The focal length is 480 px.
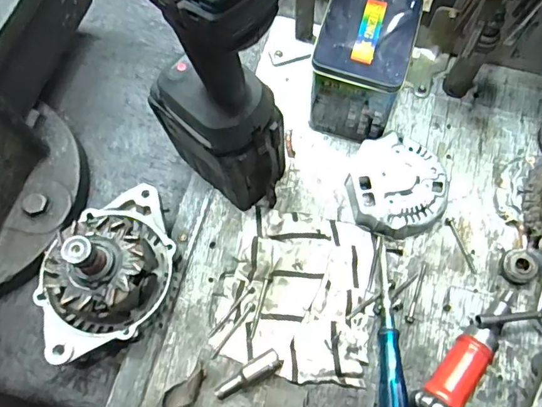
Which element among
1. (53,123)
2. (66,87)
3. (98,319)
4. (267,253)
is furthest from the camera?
(66,87)

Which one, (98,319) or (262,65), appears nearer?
(98,319)

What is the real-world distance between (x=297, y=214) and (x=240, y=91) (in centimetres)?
19.9

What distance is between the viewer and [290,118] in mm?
592

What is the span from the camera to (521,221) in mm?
520

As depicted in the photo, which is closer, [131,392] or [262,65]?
[131,392]

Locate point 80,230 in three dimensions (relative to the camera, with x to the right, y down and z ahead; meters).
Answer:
(-0.176, 0.025, 0.473)

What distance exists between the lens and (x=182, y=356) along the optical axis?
49.7cm

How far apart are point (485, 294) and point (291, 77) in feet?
1.139

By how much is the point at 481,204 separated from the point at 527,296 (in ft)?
0.370

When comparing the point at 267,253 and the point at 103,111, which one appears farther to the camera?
the point at 103,111

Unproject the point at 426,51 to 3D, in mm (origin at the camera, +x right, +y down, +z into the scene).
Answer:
(204, -200, 615)

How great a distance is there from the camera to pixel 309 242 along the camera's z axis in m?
0.522

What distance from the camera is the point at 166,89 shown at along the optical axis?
413mm

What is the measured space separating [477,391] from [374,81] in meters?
0.328

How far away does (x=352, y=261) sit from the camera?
1.700 ft

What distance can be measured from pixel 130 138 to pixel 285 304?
29.4cm

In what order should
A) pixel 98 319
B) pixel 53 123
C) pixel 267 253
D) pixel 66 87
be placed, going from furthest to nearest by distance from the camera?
pixel 66 87, pixel 53 123, pixel 267 253, pixel 98 319

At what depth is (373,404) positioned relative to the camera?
473 mm

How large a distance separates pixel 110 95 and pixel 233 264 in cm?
29.3

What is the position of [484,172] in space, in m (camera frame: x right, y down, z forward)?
(0.257, -0.038, 0.558)

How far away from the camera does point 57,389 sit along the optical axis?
0.517 meters

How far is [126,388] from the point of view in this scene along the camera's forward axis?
493 mm
